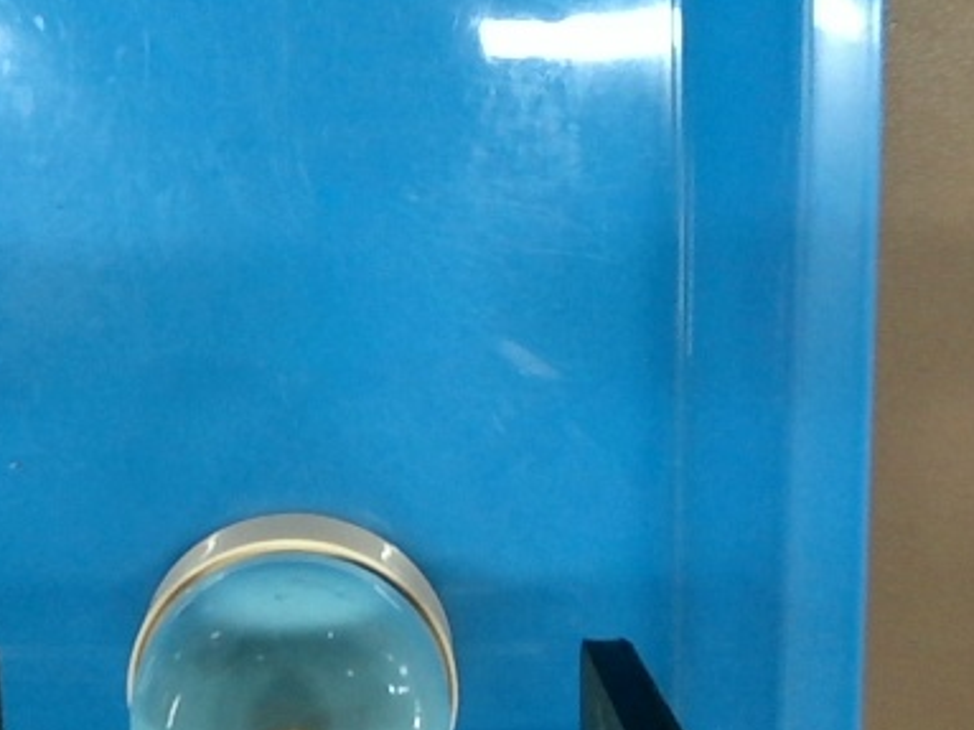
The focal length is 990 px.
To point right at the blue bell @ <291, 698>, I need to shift 0 mm right and 8 mm down.
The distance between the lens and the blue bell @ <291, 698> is 167 mm.
